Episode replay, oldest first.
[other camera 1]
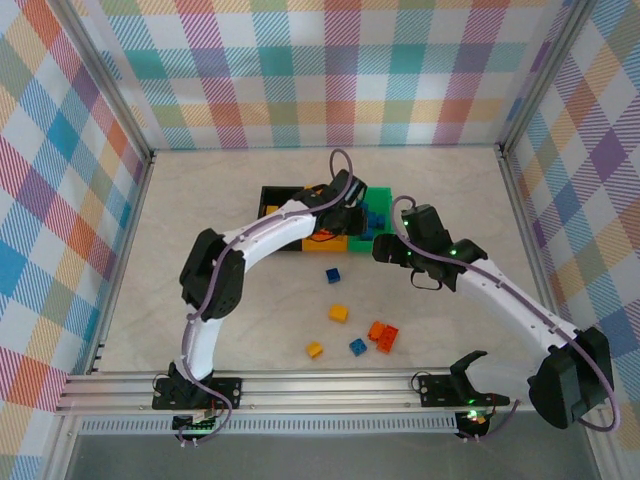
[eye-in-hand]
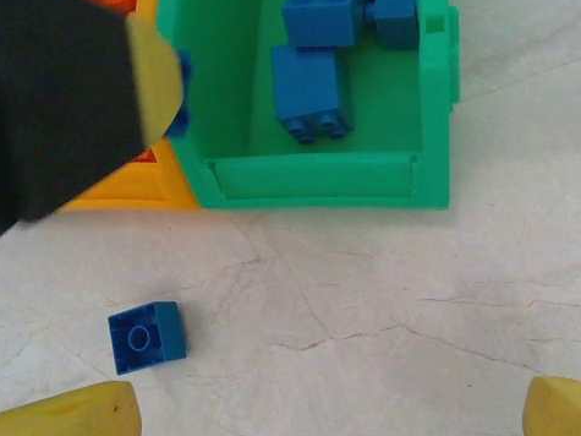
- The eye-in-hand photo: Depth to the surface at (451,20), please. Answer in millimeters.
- About 167 mm.
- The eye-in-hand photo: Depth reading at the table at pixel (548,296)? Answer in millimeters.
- About 207 mm.
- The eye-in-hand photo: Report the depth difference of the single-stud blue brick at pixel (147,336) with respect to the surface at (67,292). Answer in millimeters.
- About -48 mm.
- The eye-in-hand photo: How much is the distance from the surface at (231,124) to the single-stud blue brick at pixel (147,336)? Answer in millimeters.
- About 120 mm.
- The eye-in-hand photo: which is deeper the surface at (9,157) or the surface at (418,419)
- The surface at (418,419).
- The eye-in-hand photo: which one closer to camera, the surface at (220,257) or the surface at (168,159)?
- The surface at (168,159).
